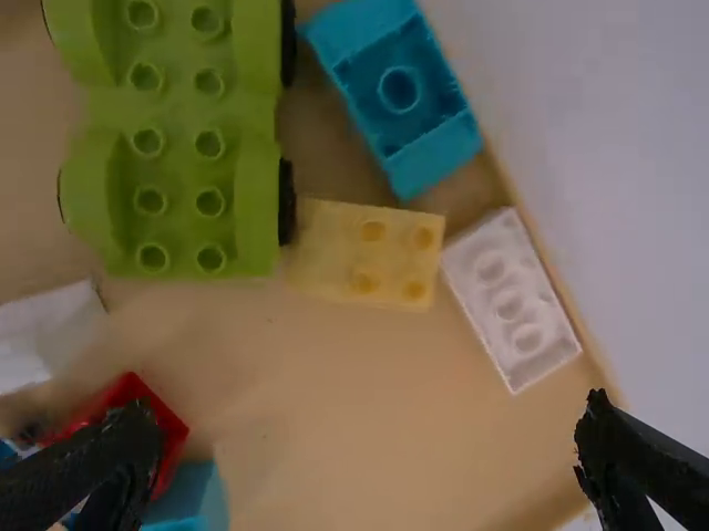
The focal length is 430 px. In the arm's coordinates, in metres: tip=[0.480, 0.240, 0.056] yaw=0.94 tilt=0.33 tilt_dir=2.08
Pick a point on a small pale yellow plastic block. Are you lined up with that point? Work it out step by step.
Small pale yellow plastic block: at (367, 256)
Spot straight below the gripper: (339, 334)
Error right in the image ≈ 0.008 m
Error up in the image ≈ 0.032 m
Image right, in the arm's axes = (cos(yaw), sin(yaw)) = (cos(0.94), sin(0.94)) = (0.590, 0.808)
Image up, in the arm's axes = (-sin(yaw), cos(yaw)) = (-0.808, 0.590)
Move = error right × image right + error up × image up = 0.008 × (0.590, 0.808) + 0.032 × (-0.808, 0.590) = (-0.021, 0.025) m
New position = tip + move = (0.480, 0.240) + (-0.021, 0.025) = (0.459, 0.265) m
Distance to move = √((-0.021)² + 0.025²) = 0.033 m
Lined up (within 0.02 m)? 0.033 ≥ 0.02, so no
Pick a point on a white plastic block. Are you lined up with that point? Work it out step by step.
White plastic block: at (511, 300)
Spot straight below the gripper: (339, 334)
Error right in the image ≈ 0.061 m
Error up in the image ≈ 0.013 m
Image right, in the arm's axes = (cos(yaw), sin(yaw)) = (cos(0.94), sin(0.94)) = (0.590, 0.808)
Image up, in the arm's axes = (-sin(yaw), cos(yaw)) = (-0.808, 0.590)
Move = error right × image right + error up × image up = 0.061 × (0.590, 0.808) + 0.013 × (-0.808, 0.590) = (0.025, 0.057) m
New position = tip + move = (0.480, 0.240) + (0.025, 0.057) = (0.505, 0.297) m
Distance to move = √(0.025² + 0.057²) = 0.062 m
Lined up (within 0.02 m)? 0.062 ≥ 0.02, so no
